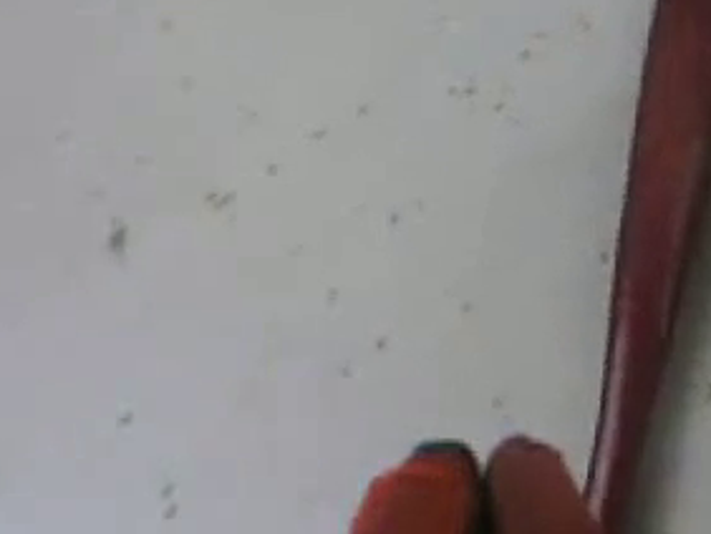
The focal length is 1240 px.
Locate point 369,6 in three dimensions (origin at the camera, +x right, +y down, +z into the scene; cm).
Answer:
(0.2, -4.4, 20.8)

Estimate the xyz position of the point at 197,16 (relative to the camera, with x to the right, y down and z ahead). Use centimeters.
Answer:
(-2.7, -4.3, 21.6)

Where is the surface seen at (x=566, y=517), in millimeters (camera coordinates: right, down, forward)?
(17, 20, 99)

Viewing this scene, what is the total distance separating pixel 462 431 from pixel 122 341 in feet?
0.199

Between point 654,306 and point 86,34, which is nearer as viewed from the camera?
point 654,306

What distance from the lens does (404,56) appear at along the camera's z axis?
20.7cm

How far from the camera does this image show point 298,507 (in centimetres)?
21.1

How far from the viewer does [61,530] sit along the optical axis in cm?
22.1

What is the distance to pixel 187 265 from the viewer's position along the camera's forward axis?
0.216 metres

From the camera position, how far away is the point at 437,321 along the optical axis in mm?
205

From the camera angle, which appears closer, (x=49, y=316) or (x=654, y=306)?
(x=654, y=306)

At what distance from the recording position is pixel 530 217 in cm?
20.1

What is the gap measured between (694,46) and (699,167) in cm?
1.9

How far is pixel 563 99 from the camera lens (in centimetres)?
20.0

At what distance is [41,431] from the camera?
0.222 m

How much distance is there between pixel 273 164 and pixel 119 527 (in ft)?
0.219

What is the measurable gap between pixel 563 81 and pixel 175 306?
0.250 feet

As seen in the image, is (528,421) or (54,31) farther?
(54,31)

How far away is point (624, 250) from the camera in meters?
0.192

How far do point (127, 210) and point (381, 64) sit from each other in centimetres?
5.1
